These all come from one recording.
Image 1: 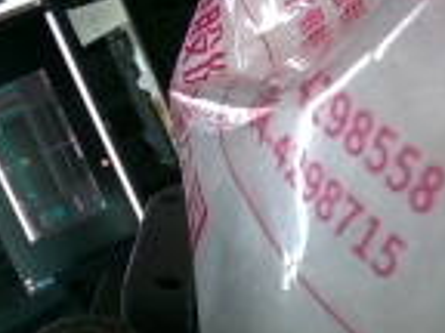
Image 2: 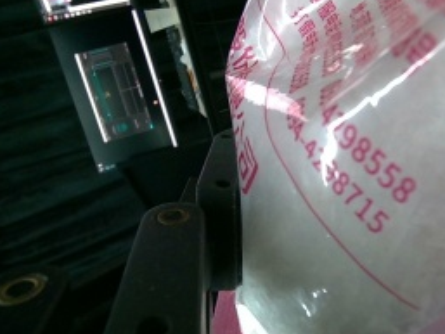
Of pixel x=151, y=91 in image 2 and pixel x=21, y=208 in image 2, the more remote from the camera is pixel x=21, y=208 in image 2.
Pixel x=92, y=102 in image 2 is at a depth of 181 centimetres.
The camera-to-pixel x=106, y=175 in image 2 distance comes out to 238 centimetres.
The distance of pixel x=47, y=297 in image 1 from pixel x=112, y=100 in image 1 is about 91 centimetres.
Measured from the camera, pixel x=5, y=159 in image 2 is 235 centimetres away.
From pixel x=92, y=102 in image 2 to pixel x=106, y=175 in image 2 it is 68 centimetres.
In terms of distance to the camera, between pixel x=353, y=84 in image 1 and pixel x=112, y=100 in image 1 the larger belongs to pixel x=112, y=100 in image 1.
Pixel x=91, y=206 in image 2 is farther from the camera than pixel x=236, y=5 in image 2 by 52 centimetres.
